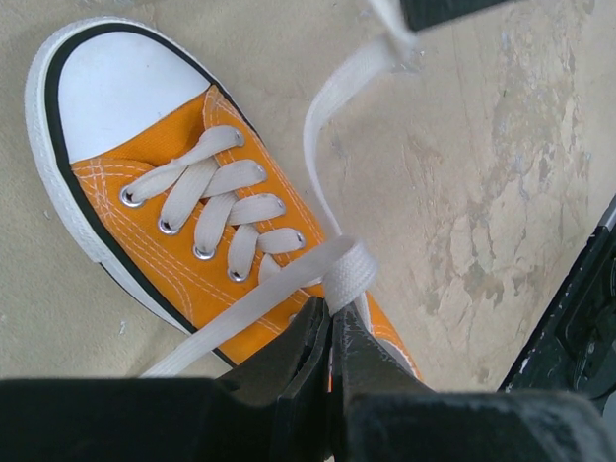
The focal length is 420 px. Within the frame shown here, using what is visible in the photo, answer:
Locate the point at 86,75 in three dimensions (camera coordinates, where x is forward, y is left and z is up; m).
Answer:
(0.161, 0.079, 0.056)

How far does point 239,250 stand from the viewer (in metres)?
0.178

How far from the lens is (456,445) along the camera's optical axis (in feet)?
0.095

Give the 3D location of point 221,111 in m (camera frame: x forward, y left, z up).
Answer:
(0.183, 0.036, 0.050)

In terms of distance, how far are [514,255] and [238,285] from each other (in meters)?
0.249

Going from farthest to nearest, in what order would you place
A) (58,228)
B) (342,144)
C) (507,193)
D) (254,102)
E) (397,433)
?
(507,193)
(342,144)
(254,102)
(58,228)
(397,433)

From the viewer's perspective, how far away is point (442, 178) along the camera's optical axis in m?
0.295

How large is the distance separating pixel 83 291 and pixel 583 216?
408mm

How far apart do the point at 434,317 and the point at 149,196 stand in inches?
8.14

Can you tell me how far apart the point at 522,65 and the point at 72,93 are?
33.1 cm

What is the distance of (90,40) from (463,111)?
0.796ft

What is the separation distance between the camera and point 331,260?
0.425 ft

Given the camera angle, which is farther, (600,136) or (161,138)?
(600,136)

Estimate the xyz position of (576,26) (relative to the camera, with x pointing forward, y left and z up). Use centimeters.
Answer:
(37.4, -25.4, 19.5)

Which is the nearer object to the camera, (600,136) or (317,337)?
(317,337)

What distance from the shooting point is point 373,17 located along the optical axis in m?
0.270

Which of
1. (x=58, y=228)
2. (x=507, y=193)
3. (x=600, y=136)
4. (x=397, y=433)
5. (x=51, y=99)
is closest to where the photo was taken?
(x=397, y=433)

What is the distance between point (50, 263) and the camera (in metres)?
0.193

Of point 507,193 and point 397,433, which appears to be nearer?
point 397,433

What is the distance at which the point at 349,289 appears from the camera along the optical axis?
0.122 meters

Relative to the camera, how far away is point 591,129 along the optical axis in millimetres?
385

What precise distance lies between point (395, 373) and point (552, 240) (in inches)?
13.51

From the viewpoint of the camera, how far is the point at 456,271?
0.302 m
